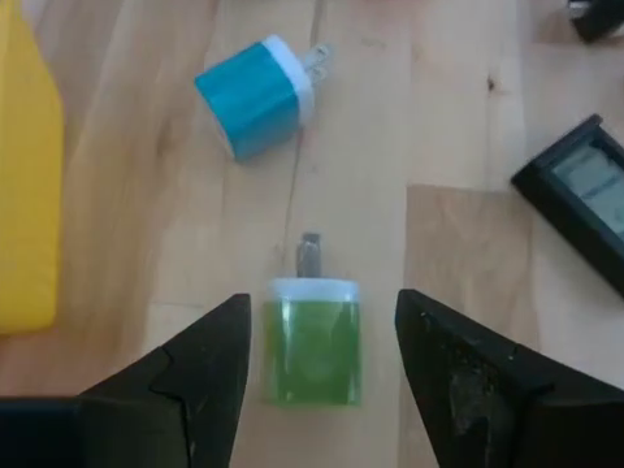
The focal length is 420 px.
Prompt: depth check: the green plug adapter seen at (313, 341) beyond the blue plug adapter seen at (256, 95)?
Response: no

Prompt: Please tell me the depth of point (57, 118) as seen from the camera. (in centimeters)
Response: ~15.6 centimeters

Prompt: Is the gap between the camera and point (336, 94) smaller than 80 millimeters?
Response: no

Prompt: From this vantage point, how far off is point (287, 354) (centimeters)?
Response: ~11.2 centimeters

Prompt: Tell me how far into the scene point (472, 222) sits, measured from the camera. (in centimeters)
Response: ~15.8 centimeters

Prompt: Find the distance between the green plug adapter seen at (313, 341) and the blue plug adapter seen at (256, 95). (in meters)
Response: ~0.082 meters

